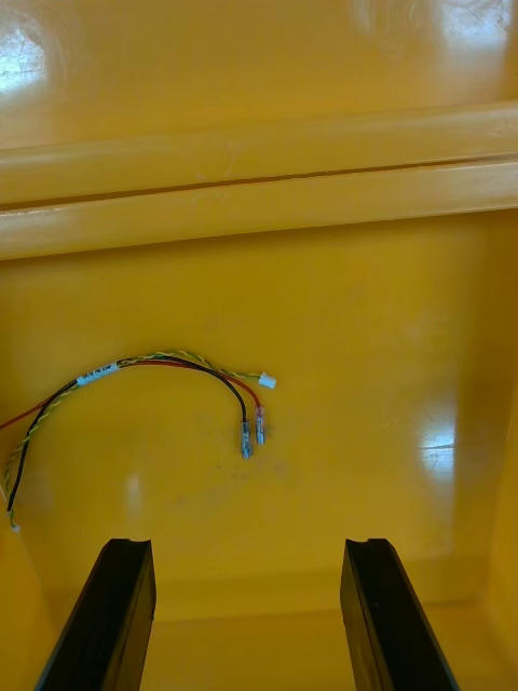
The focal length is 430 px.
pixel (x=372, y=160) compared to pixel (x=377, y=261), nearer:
pixel (x=372, y=160)
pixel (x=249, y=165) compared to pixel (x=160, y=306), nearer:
pixel (x=249, y=165)
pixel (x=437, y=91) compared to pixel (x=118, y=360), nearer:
pixel (x=437, y=91)
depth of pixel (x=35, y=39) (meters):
0.170
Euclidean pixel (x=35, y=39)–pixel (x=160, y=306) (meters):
0.120
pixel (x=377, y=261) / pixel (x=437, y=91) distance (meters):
0.076
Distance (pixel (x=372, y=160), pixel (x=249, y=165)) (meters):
0.039
